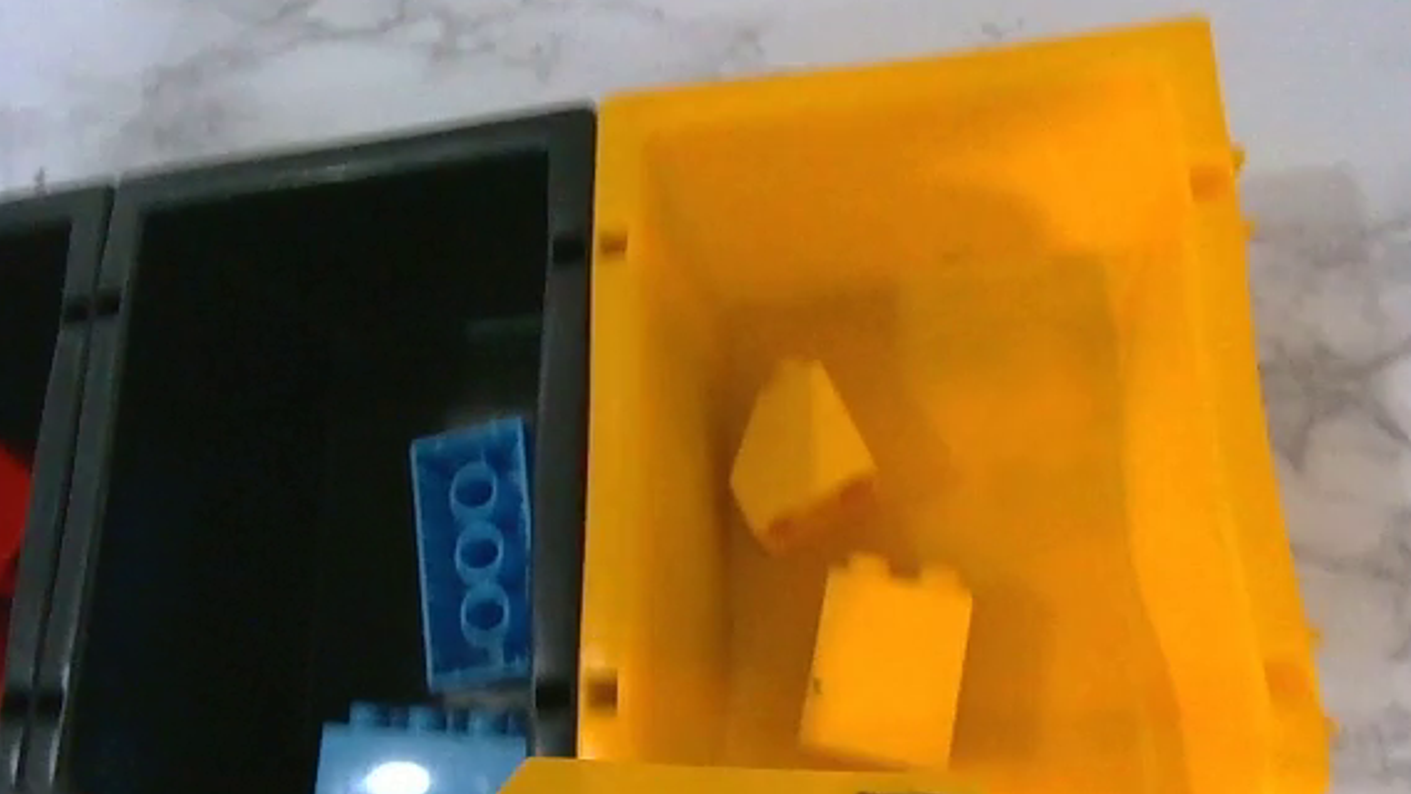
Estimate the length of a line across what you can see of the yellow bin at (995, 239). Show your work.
Physical size ~ 12.0 cm
Edge pixels: (587, 559), (1268, 467)
Size in the image = sqrt((1268 - 587)**2 + (559 - 467)**2) = 687 px
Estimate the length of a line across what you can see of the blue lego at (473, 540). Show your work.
Physical size ~ 6.6 cm
Edge pixels: (467, 429), (483, 685)
Size in the image = sqrt((483 - 467)**2 + (685 - 429)**2) = 256 px
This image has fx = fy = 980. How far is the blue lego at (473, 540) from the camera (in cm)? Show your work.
Depth = focal length * physical size / size in the image = 980 * 6.6 / 256 = 25.3 cm
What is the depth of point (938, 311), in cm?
25.5
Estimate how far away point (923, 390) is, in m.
0.253
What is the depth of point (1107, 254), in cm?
24.2
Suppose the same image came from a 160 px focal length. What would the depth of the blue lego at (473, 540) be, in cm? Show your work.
Depth = focal length * physical size / size in the image = 160 * 6.6 / 256 = 4.1 cm
